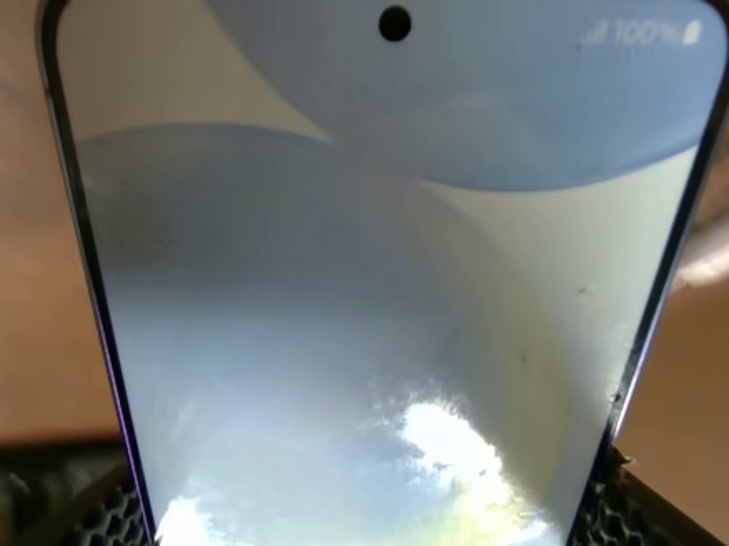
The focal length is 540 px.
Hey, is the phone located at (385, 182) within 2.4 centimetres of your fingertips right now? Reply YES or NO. NO
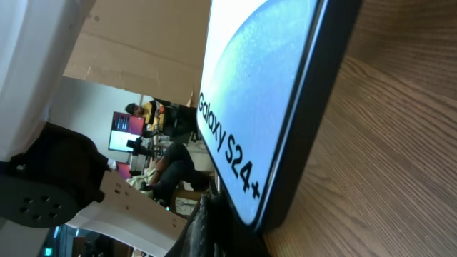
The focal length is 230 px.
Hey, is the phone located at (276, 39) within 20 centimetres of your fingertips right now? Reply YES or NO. YES
